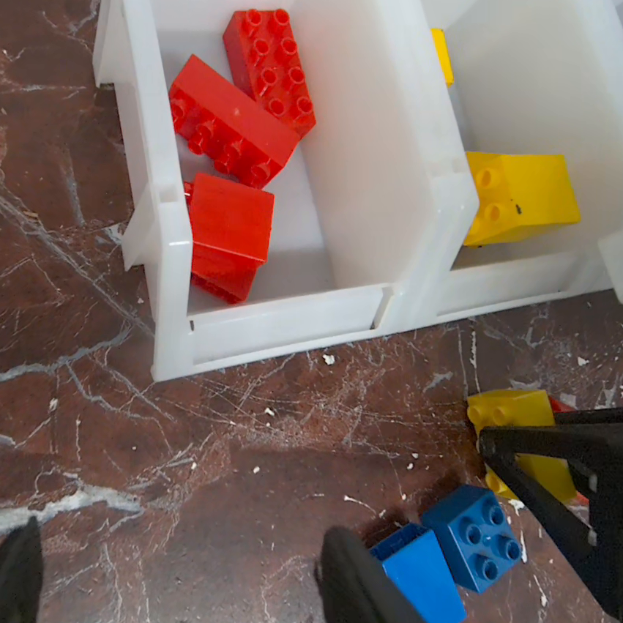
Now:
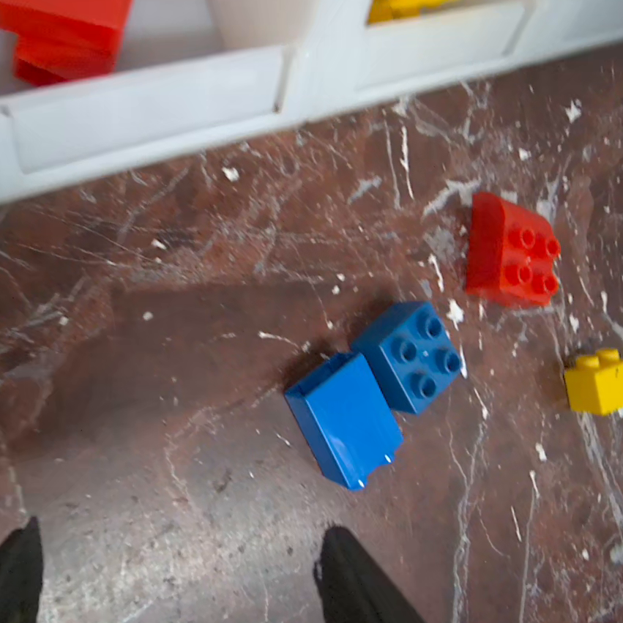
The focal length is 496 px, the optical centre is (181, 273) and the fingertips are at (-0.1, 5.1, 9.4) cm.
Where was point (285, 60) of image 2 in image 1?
[384, 295]
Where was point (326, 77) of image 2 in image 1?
[414, 305]
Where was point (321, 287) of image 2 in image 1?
[397, 462]
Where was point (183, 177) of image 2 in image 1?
[291, 359]
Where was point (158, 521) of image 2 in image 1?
out of view
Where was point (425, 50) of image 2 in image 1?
[494, 286]
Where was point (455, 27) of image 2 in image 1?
[519, 270]
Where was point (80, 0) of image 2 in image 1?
[241, 243]
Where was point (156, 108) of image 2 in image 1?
[287, 323]
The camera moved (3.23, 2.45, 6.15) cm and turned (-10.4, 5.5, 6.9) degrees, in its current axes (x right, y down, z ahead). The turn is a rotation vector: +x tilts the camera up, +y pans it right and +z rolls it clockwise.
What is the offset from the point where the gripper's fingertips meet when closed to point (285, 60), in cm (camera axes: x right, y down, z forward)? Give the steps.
In image 1: (384, 295)
Lens distortion: small, but non-square pixels can throw off triangulation
Depth by eye ≈ 16.3 cm
Right of the camera ≈ 3.4 cm
Down from the camera ≈ -6.6 cm
Offset = (right, down, depth) − fingertips = (3.4, -6.6, 16.3) − (-0.1, 5.1, 9.4) = (3.5, -11.7, 6.9) cm
Would closing now pinch that exact spot? no
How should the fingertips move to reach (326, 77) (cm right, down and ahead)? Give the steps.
In image 1: (414, 305)
Lens distortion: small, but non-square pixels can throw off triangulation
Depth by eye ≈ 17.0 cm
Right of the camera ≈ 5.0 cm
Down from the camera ≈ -6.3 cm
Offset = (right, down, depth) − fingertips = (5.0, -6.3, 17.0) − (-0.1, 5.1, 9.4) = (5.1, -11.4, 7.6) cm
Would closing now pinch that exact spot? no
